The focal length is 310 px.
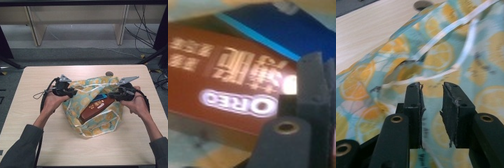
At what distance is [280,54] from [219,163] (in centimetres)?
7.7

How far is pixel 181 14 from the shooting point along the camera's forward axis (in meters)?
0.175

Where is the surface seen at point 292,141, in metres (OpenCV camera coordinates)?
(0.009, 0.012, 0.064)

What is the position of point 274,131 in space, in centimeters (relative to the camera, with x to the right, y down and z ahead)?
(0.5, 1.0, 6.8)

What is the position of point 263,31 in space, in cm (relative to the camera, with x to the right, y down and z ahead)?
(0.7, -3.2, 18.6)

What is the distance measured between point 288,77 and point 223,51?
0.140ft

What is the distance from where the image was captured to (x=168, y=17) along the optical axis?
0.589ft

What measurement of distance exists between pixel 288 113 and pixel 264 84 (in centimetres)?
9.1

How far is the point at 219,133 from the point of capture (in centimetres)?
18.3

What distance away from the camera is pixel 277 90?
0.557 ft

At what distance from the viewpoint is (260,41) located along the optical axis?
7.25 inches

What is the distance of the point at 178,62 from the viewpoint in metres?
0.189

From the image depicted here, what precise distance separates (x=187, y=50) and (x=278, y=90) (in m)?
0.062

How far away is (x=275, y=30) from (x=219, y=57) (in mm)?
37

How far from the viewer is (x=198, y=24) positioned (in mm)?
201

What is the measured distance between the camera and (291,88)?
0.169m

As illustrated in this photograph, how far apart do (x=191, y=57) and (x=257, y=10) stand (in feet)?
0.161

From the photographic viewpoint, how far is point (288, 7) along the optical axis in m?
0.185
